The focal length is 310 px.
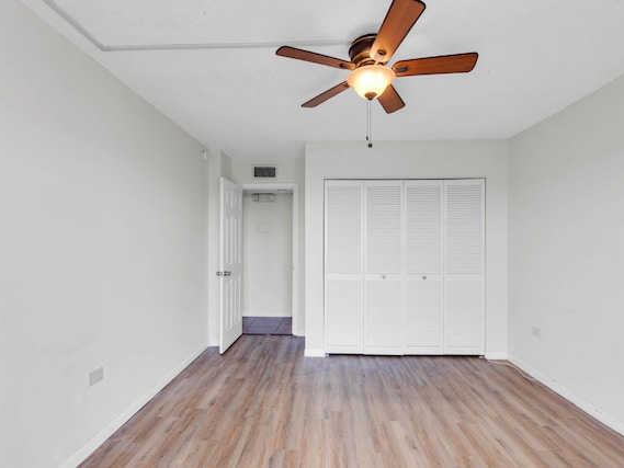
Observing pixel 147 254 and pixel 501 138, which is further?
pixel 501 138

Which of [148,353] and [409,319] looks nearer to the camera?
[148,353]

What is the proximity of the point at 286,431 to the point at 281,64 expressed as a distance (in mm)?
2525

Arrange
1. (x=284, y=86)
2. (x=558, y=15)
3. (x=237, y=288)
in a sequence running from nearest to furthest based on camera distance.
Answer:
(x=558, y=15) < (x=284, y=86) < (x=237, y=288)

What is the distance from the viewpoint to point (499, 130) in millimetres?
3230

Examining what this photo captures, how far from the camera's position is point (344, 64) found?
1.57 meters

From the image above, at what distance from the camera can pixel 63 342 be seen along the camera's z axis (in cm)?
175

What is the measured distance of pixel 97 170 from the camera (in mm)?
2017

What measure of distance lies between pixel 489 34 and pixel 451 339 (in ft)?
9.86

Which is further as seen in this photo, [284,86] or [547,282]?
[547,282]

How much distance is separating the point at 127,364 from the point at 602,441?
3415 mm

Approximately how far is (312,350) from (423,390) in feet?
4.22

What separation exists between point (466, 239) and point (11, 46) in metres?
3.93

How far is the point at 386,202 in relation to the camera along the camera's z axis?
3560 millimetres

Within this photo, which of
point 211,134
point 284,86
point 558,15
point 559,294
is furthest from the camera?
point 211,134

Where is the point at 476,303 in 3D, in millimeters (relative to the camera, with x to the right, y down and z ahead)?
(1890, 793, 3505)

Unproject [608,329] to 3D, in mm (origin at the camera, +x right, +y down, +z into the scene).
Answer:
(2208, 711, 2274)

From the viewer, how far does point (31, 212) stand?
5.11 ft

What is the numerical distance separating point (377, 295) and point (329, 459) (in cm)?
191

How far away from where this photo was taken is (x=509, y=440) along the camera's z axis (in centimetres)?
210

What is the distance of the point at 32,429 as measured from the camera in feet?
5.11

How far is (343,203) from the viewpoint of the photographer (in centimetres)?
358

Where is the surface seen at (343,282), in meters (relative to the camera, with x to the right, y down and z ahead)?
(0.37, 0.56, 3.57)
